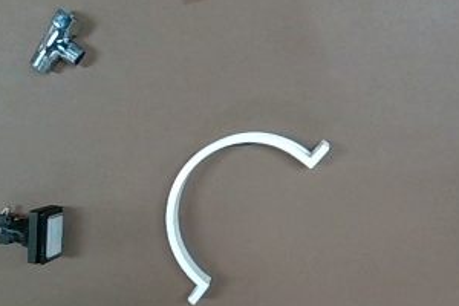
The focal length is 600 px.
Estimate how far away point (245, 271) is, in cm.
57.5
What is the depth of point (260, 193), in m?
0.565
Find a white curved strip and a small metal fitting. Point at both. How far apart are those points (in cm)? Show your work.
White curved strip: at (242, 139), depth ≈ 55.0 cm
Small metal fitting: at (58, 45), depth ≈ 53.4 cm
Difference in the image plane ≈ 18.5 cm
Depth difference = 55.0 - 53.4 = 1.6 cm
Total distance = √(difference in the image plane² + depth difference²) = √(18.5² + 1.6²) = 18.6 cm
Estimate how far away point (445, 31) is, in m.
0.548
